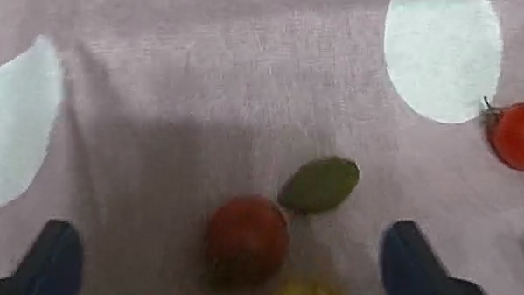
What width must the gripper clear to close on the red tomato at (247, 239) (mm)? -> It's about 28 mm across.
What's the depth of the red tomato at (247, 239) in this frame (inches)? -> Around 6.4 in.
